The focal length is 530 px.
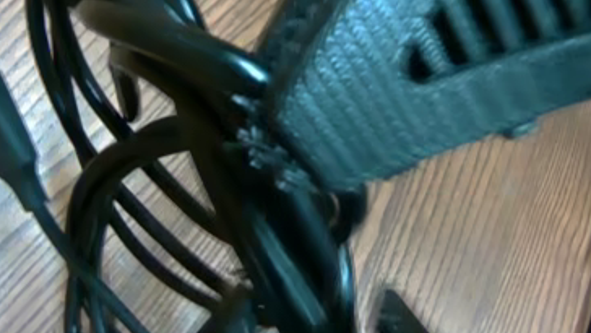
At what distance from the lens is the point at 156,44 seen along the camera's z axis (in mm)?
69

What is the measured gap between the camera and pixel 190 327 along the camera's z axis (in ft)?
0.98

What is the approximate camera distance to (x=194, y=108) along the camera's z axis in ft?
0.24

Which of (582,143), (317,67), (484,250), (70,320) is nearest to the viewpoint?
(317,67)

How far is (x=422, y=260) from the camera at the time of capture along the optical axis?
36.1 centimetres

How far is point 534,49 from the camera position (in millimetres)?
60

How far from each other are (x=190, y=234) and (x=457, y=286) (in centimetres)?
18.6

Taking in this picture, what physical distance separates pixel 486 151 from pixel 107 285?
0.28 metres

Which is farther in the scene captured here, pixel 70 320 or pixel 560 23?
pixel 70 320

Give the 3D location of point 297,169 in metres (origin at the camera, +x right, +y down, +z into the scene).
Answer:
(0.000, 0.000, 0.063)

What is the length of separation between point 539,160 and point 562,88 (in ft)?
1.31

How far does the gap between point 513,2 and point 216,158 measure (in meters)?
0.04

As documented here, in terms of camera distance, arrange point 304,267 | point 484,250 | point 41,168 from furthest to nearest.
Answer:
point 484,250 > point 41,168 > point 304,267

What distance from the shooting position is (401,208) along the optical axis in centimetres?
36.5

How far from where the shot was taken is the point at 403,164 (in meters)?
0.06

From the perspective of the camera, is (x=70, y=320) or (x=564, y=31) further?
(x=70, y=320)

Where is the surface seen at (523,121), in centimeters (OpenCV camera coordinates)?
(2.9, -0.6, 6.5)

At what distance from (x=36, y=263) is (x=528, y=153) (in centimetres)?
35.7

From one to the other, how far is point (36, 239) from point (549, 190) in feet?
1.20

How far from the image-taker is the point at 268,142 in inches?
2.43

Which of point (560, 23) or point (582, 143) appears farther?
point (582, 143)

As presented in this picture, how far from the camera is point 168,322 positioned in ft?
0.96

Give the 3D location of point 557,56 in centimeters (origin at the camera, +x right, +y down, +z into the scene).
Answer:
(3.2, -1.3, 6.1)
